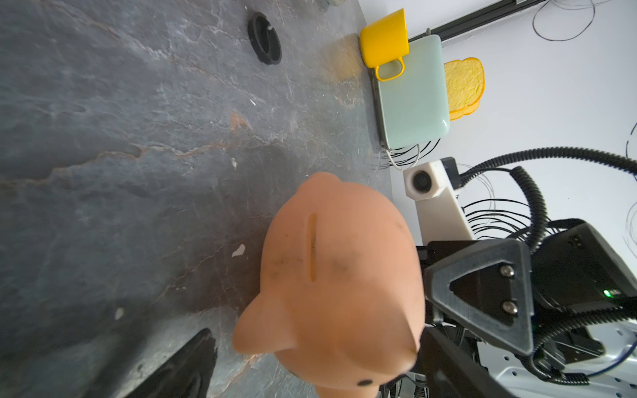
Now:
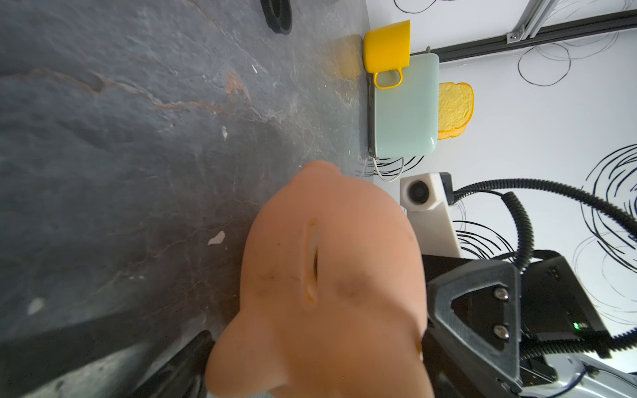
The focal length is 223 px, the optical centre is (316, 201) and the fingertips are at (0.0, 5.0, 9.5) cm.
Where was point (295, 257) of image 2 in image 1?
[299, 243]
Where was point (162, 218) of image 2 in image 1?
[194, 241]
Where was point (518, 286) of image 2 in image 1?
[526, 261]
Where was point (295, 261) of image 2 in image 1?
[299, 246]
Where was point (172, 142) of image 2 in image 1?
[193, 181]
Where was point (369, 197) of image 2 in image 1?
[361, 196]
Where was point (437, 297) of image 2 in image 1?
[433, 281]
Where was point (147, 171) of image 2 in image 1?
[178, 207]
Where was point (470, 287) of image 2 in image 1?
[471, 268]
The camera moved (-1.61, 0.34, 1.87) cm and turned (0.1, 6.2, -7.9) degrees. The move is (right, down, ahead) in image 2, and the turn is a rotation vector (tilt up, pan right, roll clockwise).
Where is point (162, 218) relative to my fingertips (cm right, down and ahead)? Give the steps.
Same point in image 1: (194, 241)
Lens distortion: small
Corrected for the turn = (194, 241) rotated by (-0.1, -6.2, 7.9) degrees = (156, 224)
Shift in x = 156 - 162 = -6 px, too small to triangulate
Depth ≈ 9.2 cm
Right of the camera = (x - centre x) * depth / focal length = (162 - 316) * 9.2 / 223 = -6.4 cm
Down from the camera = (y - centre y) * depth / focal length = (218 - 201) * 9.2 / 223 = 0.7 cm
Offset = (right, down, depth) - fingertips = (-6.4, 0.7, 9.2) - (0.0, 5.0, 9.5) = (-6.4, -4.3, -0.3) cm
Between the fingers? no
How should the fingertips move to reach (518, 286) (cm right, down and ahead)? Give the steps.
Same point in image 1: (526, 261)
Lens distortion: small
Corrected for the turn = (526, 261) rotated by (-0.1, -6.2, 7.9) degrees = (476, 281)
Shift in x = 476 - 518 = -42 px
Pixels from centre = 476 - 316 = 160 px
Depth = (focal length * move right - pixels from centre * move ahead) / shift = (223 * (-1.61) - 160 * 1.87) / (-42) = (-359.03 - 299.2) / (-42) = -658.23 / (-42) = 15.7 cm
Right of the camera ≈ 14.3 cm
Down from the camera ≈ 5.6 cm
Offset = (right, down, depth) - fingertips = (14.3, 5.6, 15.7) - (0.0, 5.0, 9.5) = (14.3, 0.6, 6.2) cm
Between the fingers? no
